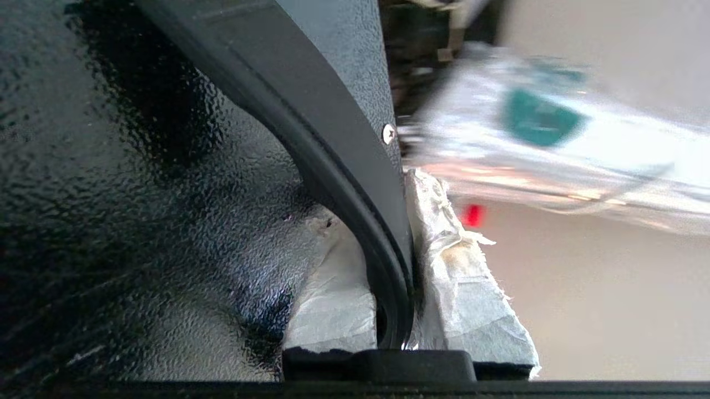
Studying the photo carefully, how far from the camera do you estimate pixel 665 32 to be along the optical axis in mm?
509

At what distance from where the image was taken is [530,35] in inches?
23.29

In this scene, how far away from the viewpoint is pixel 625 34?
0.531 meters

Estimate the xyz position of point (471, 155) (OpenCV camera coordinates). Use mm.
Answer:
(126, -50, 391)

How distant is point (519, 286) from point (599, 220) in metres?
0.147

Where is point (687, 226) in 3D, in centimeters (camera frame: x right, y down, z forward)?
(43.0, 3.1, 46.1)

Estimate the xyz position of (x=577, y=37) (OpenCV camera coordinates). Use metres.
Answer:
(0.349, -0.259, 0.559)

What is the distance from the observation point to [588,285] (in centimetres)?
50.8

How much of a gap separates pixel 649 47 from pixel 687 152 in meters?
0.218

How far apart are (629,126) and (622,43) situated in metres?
0.235

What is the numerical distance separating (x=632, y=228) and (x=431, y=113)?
13.22 inches

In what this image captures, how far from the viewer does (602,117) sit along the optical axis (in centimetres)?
38.8

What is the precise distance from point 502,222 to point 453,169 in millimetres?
208

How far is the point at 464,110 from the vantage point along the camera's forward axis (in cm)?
39.6

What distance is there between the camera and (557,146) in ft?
1.291

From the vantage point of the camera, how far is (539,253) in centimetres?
54.0

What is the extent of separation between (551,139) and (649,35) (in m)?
0.301

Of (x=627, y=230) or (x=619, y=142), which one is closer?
(x=619, y=142)

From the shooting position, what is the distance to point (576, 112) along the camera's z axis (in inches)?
15.40

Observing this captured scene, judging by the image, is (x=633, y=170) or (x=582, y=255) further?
(x=582, y=255)

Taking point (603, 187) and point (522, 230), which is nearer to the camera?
point (603, 187)
